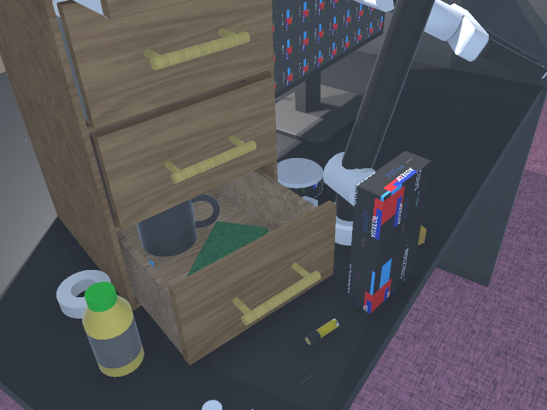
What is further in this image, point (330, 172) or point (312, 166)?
point (312, 166)

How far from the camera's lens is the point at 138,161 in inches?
21.08

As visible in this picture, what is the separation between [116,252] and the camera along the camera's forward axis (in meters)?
0.586

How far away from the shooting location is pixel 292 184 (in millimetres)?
795

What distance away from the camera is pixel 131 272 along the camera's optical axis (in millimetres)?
617

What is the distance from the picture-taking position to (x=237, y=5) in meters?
0.527

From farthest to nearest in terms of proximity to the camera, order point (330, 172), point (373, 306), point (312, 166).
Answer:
1. point (312, 166)
2. point (330, 172)
3. point (373, 306)

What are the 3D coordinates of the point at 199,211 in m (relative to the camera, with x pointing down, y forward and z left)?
(0.010, 0.789, 0.113)

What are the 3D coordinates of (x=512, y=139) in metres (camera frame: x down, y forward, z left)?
(-0.124, 0.980, -0.452)

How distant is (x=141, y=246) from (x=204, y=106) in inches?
10.29

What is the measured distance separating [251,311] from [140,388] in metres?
0.147

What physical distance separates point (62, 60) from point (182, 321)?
0.272 meters

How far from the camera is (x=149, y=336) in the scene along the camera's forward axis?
611 millimetres

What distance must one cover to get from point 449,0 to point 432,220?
2.067 feet

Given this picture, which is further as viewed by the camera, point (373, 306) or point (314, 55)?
point (314, 55)

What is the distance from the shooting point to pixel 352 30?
1061 millimetres

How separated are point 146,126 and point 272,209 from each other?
242 millimetres

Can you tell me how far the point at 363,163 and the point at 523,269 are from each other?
1.105 metres

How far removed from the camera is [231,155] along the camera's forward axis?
1.860 ft

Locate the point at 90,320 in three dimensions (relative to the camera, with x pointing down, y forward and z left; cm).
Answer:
(11.7, 52.5, 18.6)

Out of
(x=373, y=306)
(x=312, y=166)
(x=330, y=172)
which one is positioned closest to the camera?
(x=373, y=306)

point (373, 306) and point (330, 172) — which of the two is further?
point (330, 172)

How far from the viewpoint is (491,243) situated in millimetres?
1406
